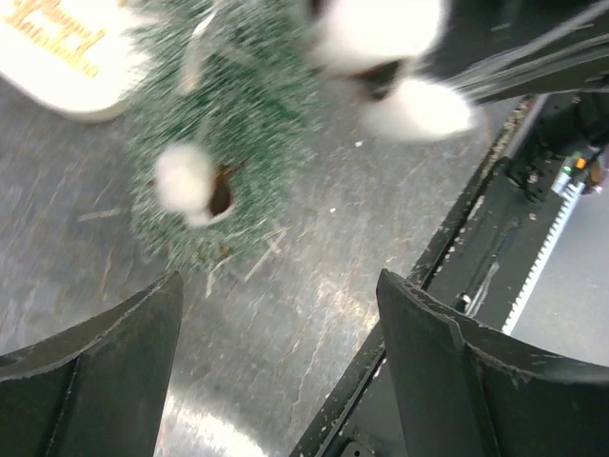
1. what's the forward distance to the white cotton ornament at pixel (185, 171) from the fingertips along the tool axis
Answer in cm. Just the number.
6.6
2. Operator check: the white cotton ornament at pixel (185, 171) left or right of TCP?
left
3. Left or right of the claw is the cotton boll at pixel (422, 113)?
right
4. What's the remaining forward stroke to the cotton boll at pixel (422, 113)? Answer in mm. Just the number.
23
